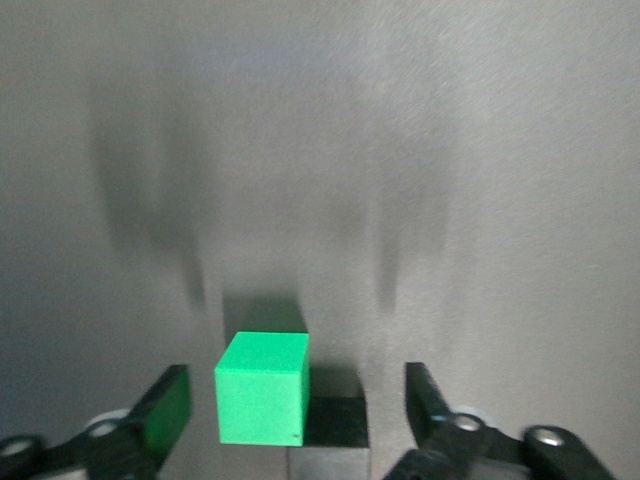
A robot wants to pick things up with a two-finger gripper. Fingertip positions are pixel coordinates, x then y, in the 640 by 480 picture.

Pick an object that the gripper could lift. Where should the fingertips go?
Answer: [[211, 368], [331, 371]]

